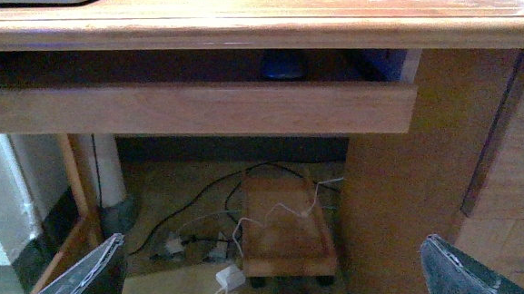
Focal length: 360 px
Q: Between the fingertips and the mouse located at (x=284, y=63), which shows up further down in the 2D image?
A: In the 2D image, the fingertips appear further down.
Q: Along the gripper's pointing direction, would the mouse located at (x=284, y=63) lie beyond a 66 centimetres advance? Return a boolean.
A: False
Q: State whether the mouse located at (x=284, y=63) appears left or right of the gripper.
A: The answer is right.
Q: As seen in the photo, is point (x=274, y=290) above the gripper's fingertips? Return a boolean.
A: False.
